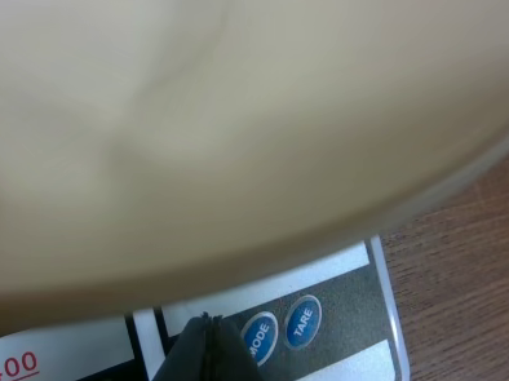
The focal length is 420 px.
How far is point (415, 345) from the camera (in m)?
0.149
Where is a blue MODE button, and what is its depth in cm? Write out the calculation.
Pixel: (260, 332)
Endpoints: (253, 316), (271, 353)
Apparent size = sqrt((271 - 253)**2 + (353 - 316)**2) = 41 px
Actual size ~ 1.2 cm
Distance from the camera = focal length * actual size / apparent size = 420 * 1.2 / 41 = 12.3 cm
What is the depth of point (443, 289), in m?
0.158
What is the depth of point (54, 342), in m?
0.095
